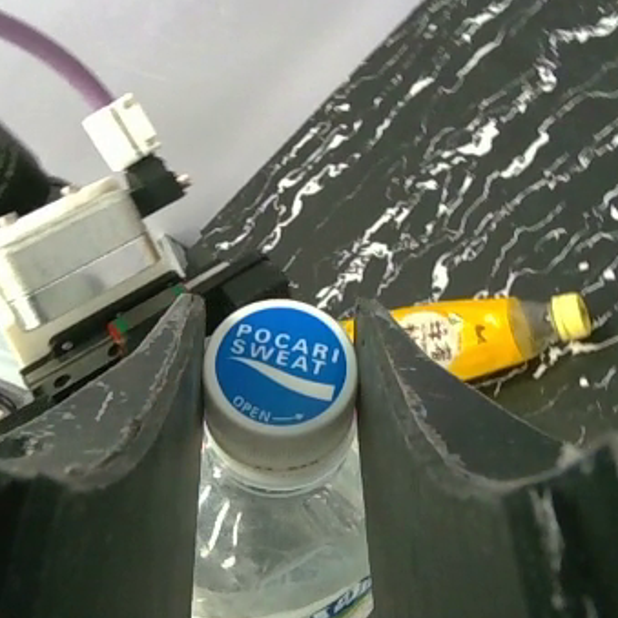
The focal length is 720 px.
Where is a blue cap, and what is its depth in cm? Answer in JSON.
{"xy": [281, 365], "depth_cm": 13.2}
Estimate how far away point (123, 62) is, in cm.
79.2
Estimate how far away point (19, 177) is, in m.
0.26
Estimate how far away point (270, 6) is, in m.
0.82
